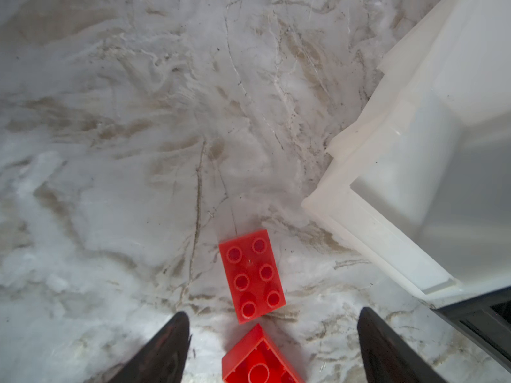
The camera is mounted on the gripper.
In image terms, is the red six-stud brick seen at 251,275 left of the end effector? Yes.
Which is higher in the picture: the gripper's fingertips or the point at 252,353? The gripper's fingertips are higher in the picture.
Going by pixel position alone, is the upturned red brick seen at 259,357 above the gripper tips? No.
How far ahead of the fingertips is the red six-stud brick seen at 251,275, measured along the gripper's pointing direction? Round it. About 0.04 metres, forward only.
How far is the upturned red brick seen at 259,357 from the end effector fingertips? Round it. That's about 0.05 metres.
